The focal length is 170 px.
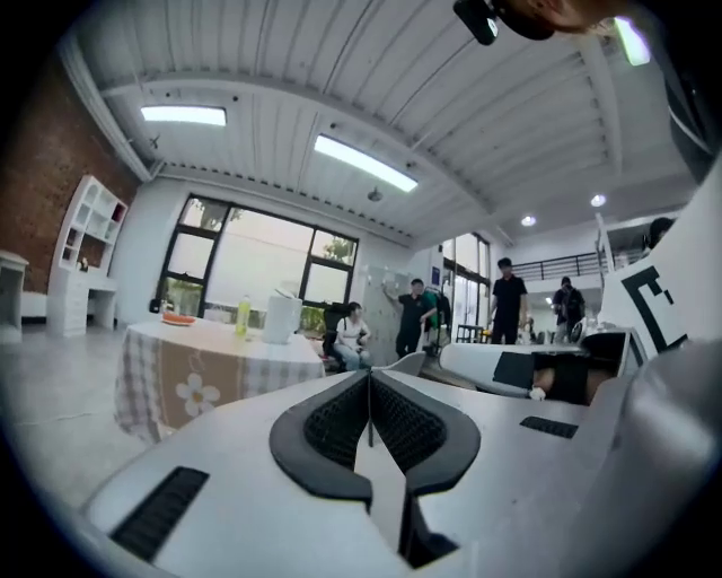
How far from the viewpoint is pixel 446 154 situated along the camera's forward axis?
5.246 ft

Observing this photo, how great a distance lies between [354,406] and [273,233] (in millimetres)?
3498

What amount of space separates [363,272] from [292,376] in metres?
2.511

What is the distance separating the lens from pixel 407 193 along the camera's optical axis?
2477 mm

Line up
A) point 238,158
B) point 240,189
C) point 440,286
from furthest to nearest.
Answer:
point 440,286, point 240,189, point 238,158

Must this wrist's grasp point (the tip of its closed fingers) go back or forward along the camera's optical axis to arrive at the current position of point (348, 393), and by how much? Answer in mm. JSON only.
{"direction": "back", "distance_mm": 27}

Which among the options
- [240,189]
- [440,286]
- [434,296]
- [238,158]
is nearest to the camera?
[238,158]

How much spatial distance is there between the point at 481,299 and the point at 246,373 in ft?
22.038

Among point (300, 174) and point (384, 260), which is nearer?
point (300, 174)

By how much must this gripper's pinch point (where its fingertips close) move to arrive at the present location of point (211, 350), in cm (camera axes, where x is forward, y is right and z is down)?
(34.0, -53.2, 16.8)

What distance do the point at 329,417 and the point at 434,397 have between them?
1.97 inches

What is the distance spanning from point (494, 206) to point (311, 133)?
2.752m

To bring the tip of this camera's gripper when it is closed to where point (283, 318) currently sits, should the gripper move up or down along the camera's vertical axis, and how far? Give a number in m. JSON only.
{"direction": "down", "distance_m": 0.118}

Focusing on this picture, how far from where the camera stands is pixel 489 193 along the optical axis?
1999mm

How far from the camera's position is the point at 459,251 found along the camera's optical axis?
5.141 meters

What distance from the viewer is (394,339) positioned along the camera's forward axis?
2916 millimetres

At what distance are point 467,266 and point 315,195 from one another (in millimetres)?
5102

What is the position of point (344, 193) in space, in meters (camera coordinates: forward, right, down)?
(2.708, -0.335, -1.590)

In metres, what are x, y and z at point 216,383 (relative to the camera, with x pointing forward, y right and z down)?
(0.447, -0.529, 0.348)

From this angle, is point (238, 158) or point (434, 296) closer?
point (238, 158)

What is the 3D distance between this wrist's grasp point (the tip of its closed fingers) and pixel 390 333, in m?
2.937

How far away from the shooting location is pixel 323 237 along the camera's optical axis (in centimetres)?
334.2

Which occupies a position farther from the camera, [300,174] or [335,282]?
[335,282]

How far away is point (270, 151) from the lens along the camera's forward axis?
5.983 feet

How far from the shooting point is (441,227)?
125.26 inches

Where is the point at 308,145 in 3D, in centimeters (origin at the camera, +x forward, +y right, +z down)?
(174.4, -70.5, -179.2)

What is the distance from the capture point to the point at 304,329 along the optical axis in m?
2.989
